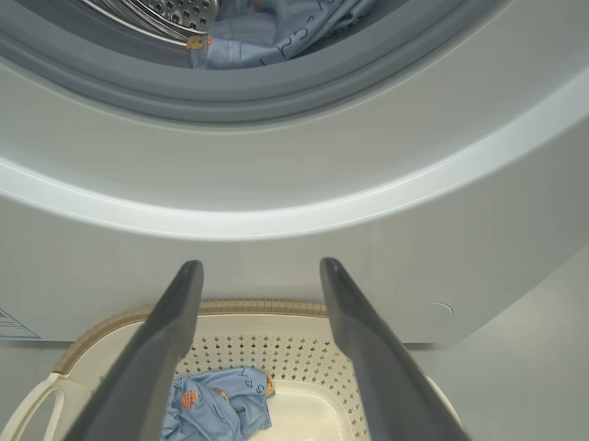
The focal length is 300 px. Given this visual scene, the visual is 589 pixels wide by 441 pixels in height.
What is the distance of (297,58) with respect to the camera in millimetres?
178

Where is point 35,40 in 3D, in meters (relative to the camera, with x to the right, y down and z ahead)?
(-0.139, -0.098, 0.145)

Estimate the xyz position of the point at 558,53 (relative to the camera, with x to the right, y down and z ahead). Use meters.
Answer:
(0.137, -0.087, 0.169)

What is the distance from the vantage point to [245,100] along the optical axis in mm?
191

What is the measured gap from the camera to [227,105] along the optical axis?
18.9cm

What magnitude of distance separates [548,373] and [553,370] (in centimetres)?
1.6

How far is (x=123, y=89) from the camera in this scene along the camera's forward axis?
17.3 centimetres

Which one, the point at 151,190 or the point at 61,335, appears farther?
the point at 61,335

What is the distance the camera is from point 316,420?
1.135ft

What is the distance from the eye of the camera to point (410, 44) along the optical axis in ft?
0.575

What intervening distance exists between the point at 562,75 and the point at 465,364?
42.9 centimetres

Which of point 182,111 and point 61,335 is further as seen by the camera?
point 61,335

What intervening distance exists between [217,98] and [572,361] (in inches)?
27.91

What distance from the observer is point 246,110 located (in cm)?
19.1

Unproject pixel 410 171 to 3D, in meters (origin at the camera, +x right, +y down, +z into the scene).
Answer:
(0.081, -0.034, 0.223)

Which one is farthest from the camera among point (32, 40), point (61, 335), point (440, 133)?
point (61, 335)

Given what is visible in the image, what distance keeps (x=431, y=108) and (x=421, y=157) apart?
36 millimetres

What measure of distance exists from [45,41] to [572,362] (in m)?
0.806

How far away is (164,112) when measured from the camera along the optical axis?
0.185 m

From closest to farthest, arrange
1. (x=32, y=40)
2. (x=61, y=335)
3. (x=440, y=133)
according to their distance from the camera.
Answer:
(x=32, y=40), (x=440, y=133), (x=61, y=335)

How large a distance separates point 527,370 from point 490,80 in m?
0.522

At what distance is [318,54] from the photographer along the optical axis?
0.579 feet
